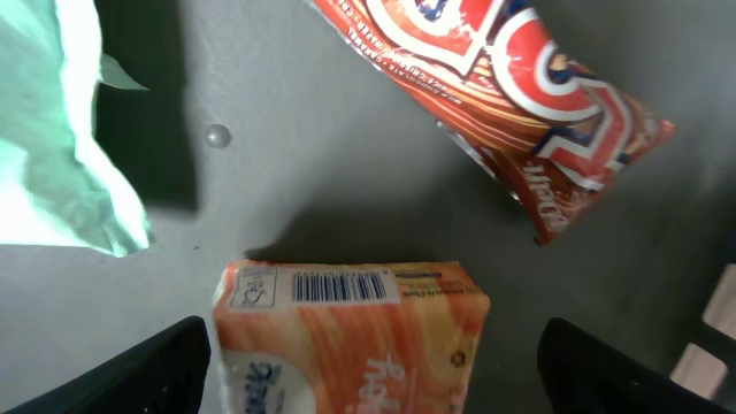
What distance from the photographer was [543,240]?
11.7 cm

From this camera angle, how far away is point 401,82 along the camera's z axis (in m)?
0.098

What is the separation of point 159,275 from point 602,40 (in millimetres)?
150

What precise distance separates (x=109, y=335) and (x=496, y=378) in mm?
137

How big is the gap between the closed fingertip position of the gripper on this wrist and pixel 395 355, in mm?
11

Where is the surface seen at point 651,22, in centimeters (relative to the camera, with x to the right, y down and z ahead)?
(8.3, -5.5, 11.0)

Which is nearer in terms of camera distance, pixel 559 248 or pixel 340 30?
pixel 340 30

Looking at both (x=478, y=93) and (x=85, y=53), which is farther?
(x=478, y=93)

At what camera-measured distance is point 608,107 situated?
95 mm

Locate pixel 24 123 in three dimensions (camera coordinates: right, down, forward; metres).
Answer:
(-0.066, -0.016, 0.070)

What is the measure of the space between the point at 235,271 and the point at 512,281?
94 millimetres

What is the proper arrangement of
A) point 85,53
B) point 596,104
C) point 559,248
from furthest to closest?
point 559,248 → point 596,104 → point 85,53

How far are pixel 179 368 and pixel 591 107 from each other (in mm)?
116

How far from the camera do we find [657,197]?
132 millimetres

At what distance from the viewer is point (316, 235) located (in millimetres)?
117

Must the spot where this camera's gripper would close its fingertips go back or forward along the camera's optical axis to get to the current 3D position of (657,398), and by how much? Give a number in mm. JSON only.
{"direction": "back", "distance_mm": 38}

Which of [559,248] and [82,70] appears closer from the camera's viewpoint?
[82,70]

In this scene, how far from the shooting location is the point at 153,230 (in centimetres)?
10.7

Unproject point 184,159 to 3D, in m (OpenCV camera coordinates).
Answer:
(-0.051, -0.013, 0.103)

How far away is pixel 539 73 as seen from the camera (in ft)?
0.287

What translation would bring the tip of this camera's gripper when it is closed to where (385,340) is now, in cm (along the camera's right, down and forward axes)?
(0.5, 0.2, 0.3)

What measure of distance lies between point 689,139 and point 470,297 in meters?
0.097

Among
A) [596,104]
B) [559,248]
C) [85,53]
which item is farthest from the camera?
[559,248]

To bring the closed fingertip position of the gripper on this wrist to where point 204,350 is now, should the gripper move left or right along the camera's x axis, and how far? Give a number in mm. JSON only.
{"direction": "left", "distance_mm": 42}

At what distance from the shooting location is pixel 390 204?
0.387 feet

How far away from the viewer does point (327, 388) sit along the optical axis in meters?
0.099
